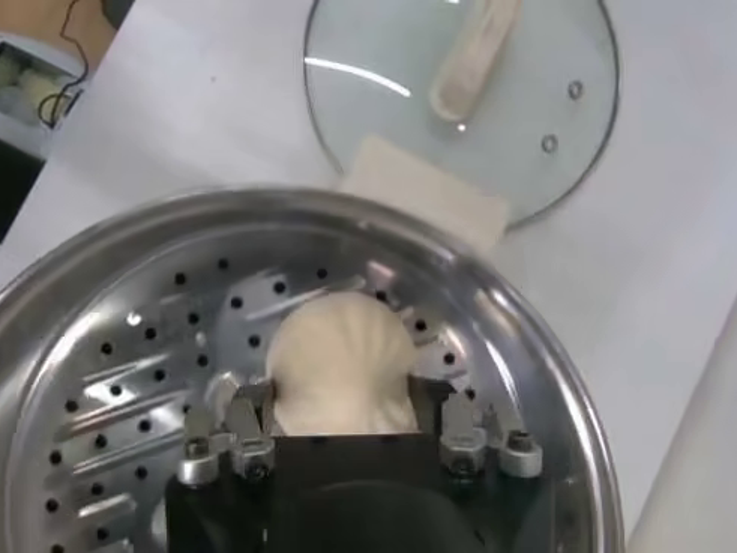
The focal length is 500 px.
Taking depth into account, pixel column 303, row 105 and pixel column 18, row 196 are 26.5 in apart.
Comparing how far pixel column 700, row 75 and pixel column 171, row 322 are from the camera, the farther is pixel column 700, row 75.
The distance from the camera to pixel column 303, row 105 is 16.6 in.
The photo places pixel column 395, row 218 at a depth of 8.4 in.
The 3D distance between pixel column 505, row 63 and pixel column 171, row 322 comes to 14.1 in.
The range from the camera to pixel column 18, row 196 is 32.1 in.
